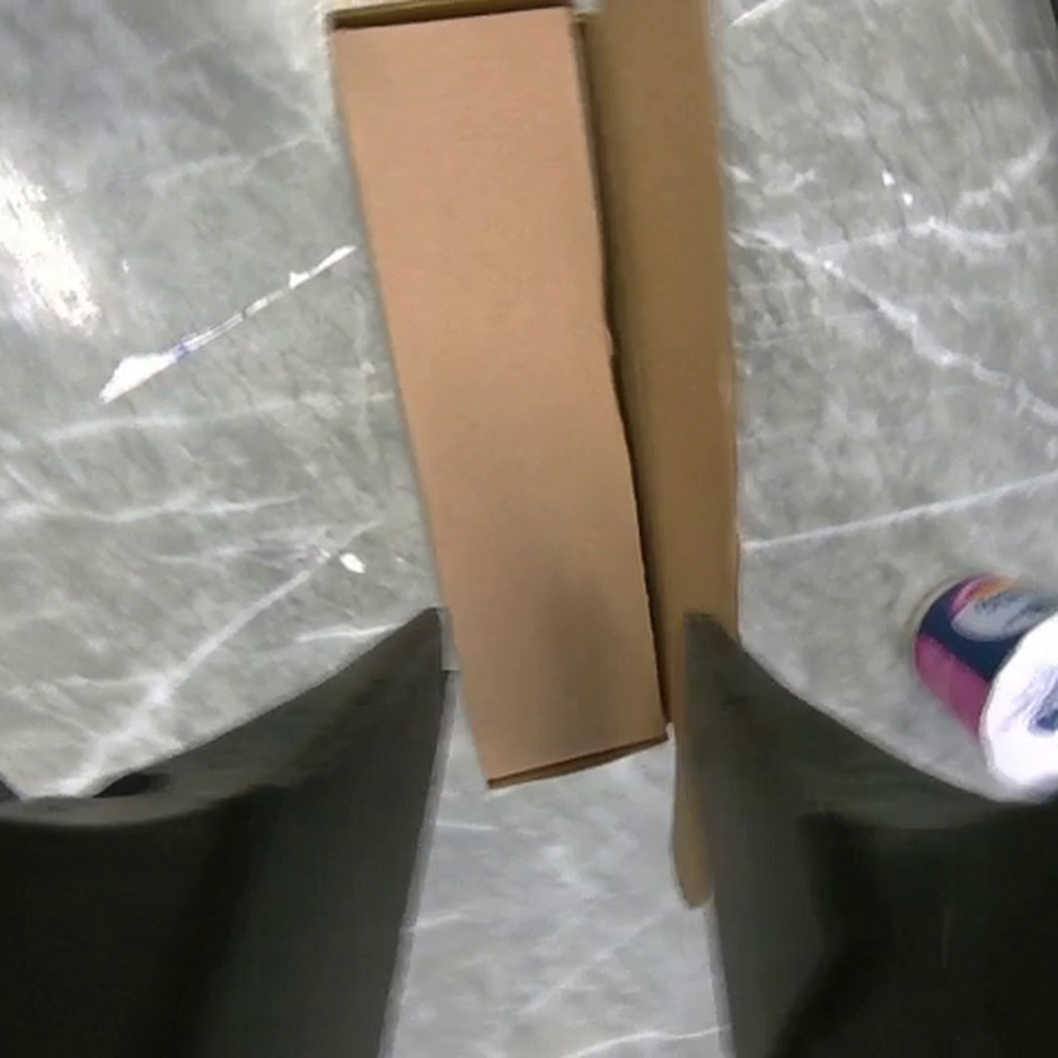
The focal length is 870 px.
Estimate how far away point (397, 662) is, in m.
0.116
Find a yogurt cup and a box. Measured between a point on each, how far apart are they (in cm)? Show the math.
Yogurt cup: pixel (1045, 673), depth ≈ 29.6 cm
Box: pixel (556, 320), depth ≈ 19.4 cm
Offset in the image plane ≈ 19.0 cm
Depth offset = 29.6 − 19.4 = 10.2 cm
Straight-line distance = √(offset in the image plane² + depth offset²) = √(19.0² + 10.2²) = 21.6 cm
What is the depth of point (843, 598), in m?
0.344
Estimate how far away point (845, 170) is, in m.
0.296
